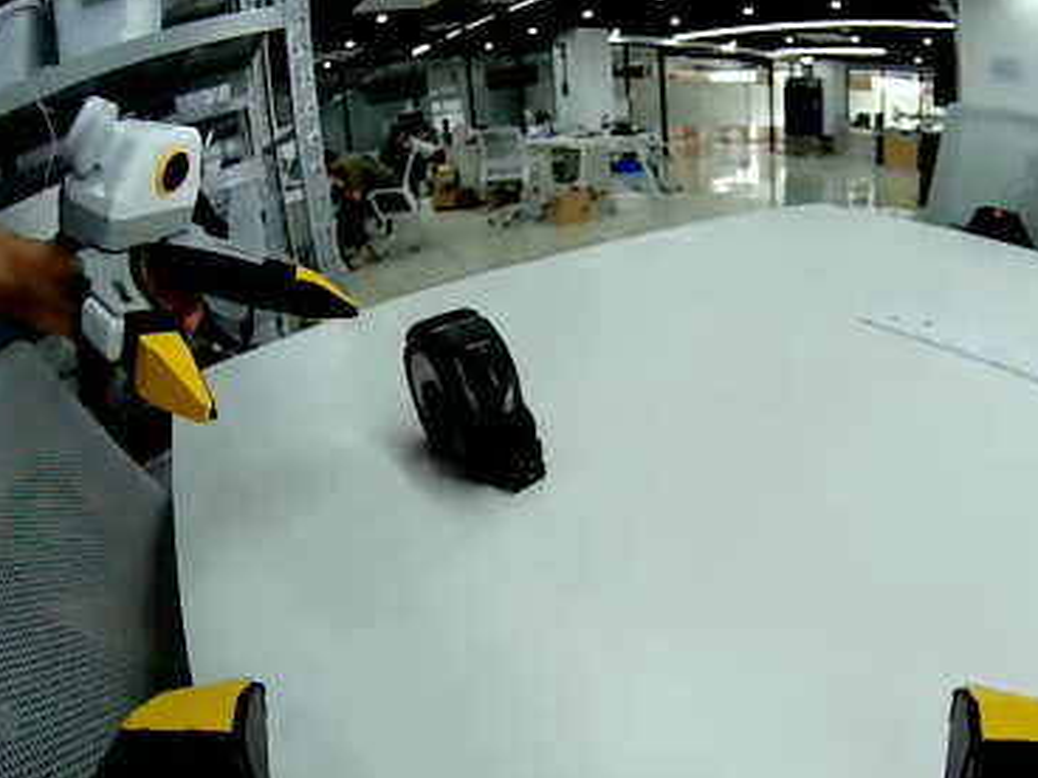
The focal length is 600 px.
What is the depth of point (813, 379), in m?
0.415
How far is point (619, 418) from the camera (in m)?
0.383
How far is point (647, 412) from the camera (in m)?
0.386
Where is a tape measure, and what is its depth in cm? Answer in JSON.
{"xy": [469, 398], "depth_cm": 31.2}
